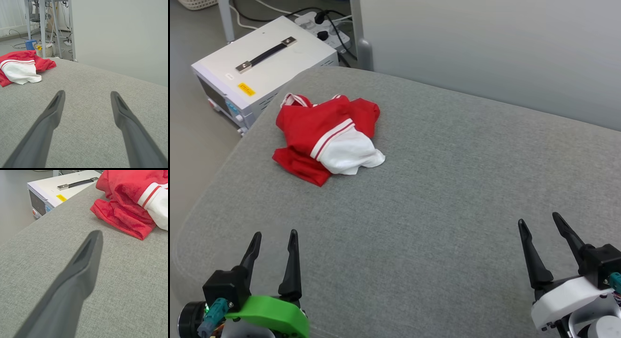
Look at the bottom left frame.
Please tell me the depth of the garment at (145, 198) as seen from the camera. Approximately 0.251 metres.
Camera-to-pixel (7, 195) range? Approximately 1.118 metres.
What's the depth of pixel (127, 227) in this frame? Approximately 0.286 metres.
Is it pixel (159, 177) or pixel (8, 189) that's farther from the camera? Pixel (8, 189).
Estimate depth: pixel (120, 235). Approximately 0.284 metres.
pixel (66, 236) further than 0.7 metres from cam No.
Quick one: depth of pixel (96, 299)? Approximately 0.223 metres.
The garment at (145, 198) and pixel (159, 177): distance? Approximately 0.065 metres.
